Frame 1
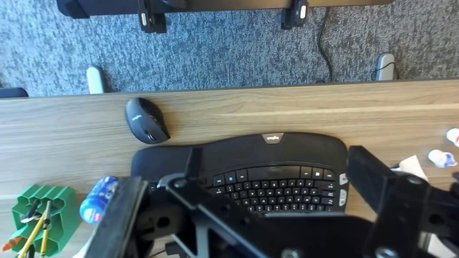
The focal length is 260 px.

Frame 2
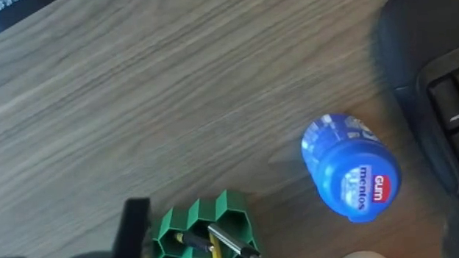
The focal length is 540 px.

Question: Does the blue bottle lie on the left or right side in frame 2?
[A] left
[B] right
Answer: B

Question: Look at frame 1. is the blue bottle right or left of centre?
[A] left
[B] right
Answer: A

